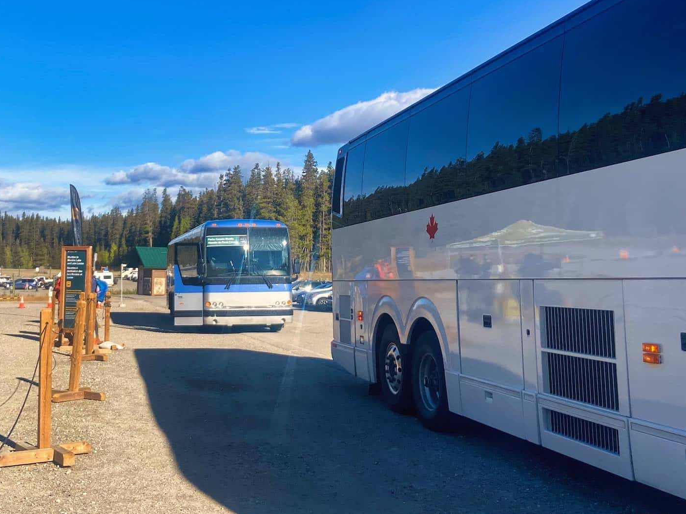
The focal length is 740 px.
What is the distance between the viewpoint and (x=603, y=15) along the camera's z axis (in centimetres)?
618

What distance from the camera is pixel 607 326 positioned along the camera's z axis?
19.2 ft

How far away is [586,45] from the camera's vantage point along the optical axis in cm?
632

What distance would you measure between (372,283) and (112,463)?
187 inches

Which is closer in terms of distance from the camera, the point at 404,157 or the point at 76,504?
the point at 76,504

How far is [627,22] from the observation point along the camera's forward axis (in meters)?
5.86

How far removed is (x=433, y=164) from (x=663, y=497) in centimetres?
420

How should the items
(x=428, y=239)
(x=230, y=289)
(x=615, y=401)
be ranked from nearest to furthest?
1. (x=615, y=401)
2. (x=428, y=239)
3. (x=230, y=289)

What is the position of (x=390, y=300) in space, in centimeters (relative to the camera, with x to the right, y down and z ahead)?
(63, 57, 1014)

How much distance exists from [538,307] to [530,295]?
15 cm

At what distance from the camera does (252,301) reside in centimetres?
2177

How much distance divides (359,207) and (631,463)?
669 centimetres

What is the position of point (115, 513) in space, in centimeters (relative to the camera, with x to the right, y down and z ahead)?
(-177, 199, 576)

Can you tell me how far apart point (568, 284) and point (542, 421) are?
1.28 meters

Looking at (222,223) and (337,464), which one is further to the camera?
(222,223)

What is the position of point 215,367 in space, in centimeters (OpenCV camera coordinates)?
(-253, 217, 1463)

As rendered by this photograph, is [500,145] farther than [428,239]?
No

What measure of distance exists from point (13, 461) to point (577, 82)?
6.27 meters

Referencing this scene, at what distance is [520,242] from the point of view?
700cm

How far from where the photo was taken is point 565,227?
6.37 meters

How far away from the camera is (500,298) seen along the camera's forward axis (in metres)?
7.38

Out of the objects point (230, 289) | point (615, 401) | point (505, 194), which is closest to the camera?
point (615, 401)

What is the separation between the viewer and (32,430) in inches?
343
